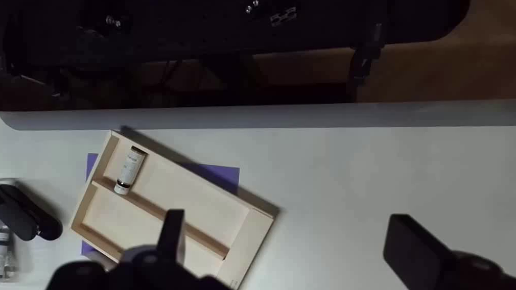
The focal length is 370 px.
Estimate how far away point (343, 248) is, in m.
0.527
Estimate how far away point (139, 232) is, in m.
0.601
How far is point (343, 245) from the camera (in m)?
0.527
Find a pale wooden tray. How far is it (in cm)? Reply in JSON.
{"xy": [118, 221], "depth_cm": 61.0}
